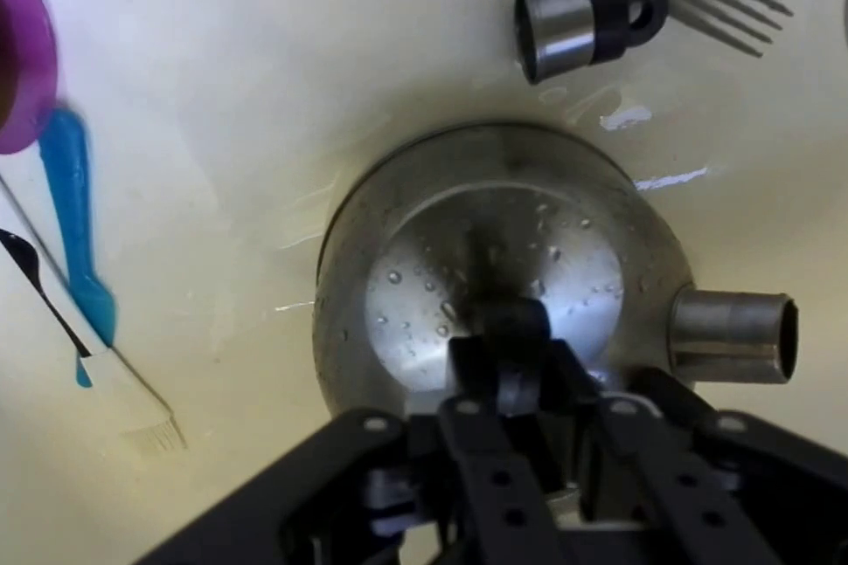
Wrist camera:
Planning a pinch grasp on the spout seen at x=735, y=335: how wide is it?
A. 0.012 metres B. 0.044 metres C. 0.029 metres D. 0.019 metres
B.
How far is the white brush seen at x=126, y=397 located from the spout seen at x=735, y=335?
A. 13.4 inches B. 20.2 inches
A.
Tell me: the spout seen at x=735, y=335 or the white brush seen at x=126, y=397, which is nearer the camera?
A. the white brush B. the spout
B.
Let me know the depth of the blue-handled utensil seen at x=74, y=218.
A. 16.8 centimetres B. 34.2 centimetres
B.
